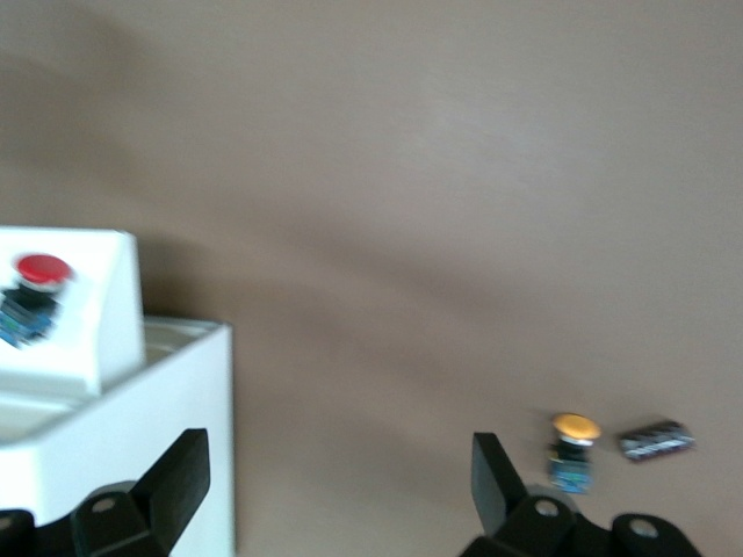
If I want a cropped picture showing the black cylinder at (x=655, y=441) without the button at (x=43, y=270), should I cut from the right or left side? left
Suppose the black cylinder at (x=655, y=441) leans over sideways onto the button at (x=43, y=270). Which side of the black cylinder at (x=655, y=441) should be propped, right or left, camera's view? left
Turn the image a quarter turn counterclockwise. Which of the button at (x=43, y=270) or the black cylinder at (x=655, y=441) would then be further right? the black cylinder
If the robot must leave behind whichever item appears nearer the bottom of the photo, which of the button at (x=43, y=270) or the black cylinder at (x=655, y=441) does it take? the button
